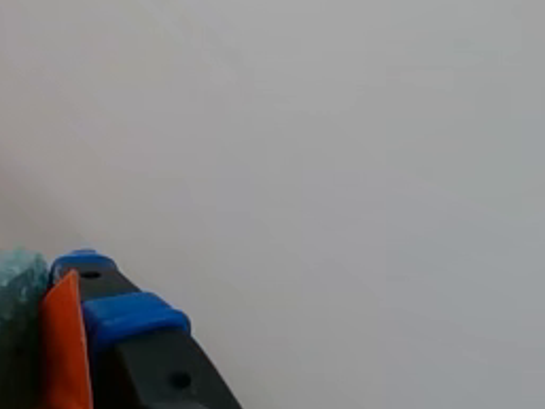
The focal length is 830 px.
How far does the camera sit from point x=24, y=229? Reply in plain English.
The z-distance from the camera to point x=24, y=229 is 0.807m.

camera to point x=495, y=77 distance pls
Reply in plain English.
Looking through the camera, point x=495, y=77 is about 0.579m away.

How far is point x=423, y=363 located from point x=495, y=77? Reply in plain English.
Measured in 3D, the distance from point x=423, y=363 to point x=495, y=77 is 0.209m.

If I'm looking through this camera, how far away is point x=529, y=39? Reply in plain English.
The estimated depth of point x=529, y=39 from the camera is 0.567m.

